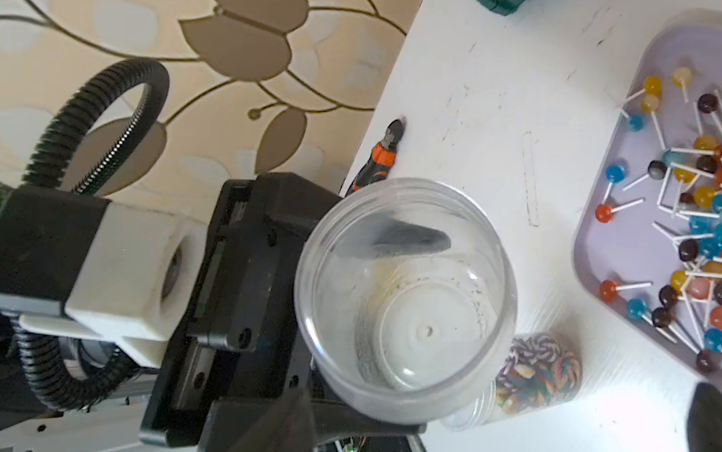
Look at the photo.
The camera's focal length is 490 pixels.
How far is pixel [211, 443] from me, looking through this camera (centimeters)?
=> 21.8cm
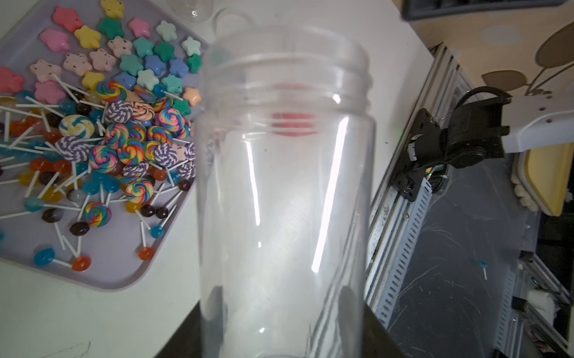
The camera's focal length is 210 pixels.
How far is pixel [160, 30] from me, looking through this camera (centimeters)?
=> 26.4cm
